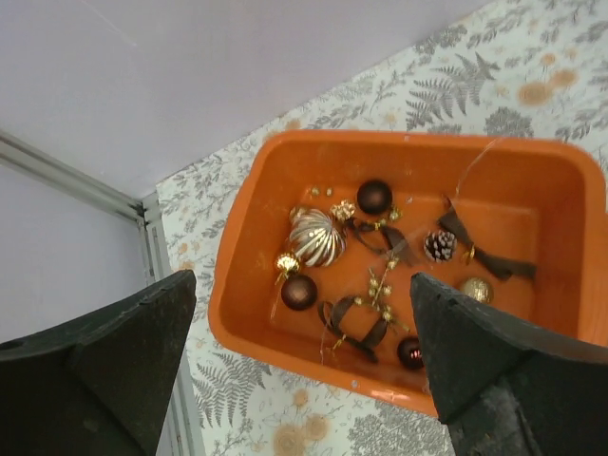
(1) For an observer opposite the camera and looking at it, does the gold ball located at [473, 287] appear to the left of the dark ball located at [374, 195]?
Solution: yes
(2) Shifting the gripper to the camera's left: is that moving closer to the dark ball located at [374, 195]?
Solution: no
